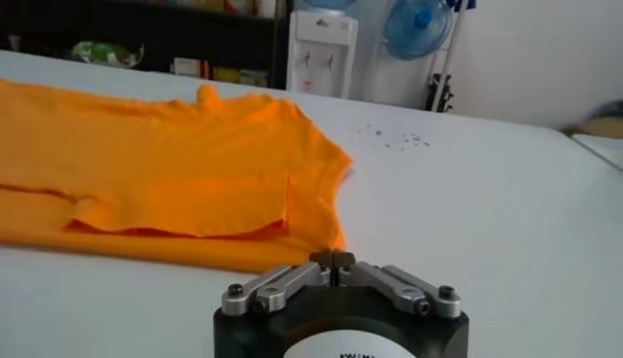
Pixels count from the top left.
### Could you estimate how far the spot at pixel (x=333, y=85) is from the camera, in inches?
60in

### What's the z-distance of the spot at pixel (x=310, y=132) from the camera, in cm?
42cm

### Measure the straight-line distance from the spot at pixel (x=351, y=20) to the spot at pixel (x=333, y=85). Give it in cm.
29cm

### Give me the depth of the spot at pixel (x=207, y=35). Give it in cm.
176cm

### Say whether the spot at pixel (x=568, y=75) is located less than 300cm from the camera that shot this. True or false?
true

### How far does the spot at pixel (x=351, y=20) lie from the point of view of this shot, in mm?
1363mm

